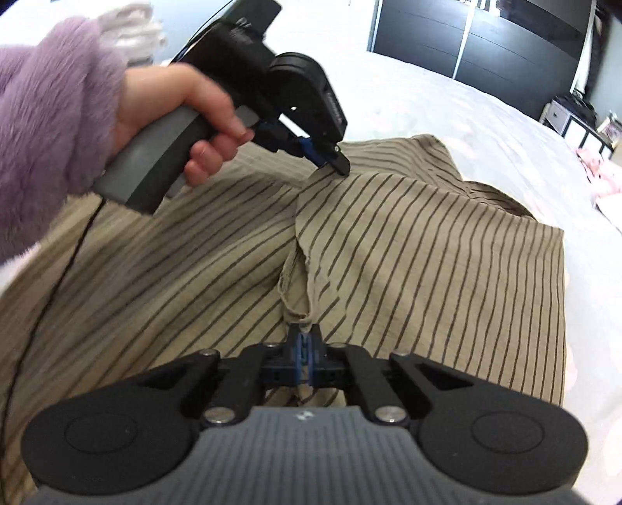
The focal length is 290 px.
Q: The spot at <193, 31> and the shirt at <408, 249>: which is further from the camera?
A: the spot at <193, 31>
Q: which is nearer, the spot at <461, 279> or the spot at <232, 70>
A: the spot at <232, 70>
Q: Please report the distance between the lens and the spot at <337, 289>.
A: around 20.8cm
Q: How far does the spot at <474, 285> lie from the point of view of this shot?
A: around 20.8cm
